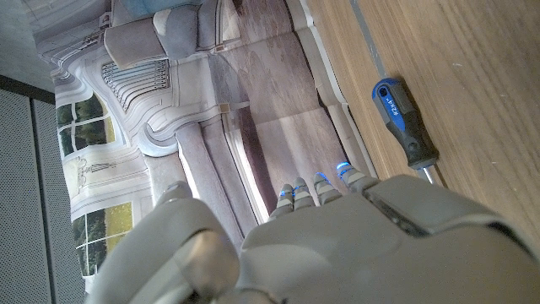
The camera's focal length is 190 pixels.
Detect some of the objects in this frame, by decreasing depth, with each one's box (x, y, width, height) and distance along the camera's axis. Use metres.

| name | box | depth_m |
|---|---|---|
| printed fabric backdrop | [26, 0, 321, 291] | 0.445 |
| blue black screwdriver | [372, 78, 67, 105] | 0.219 |

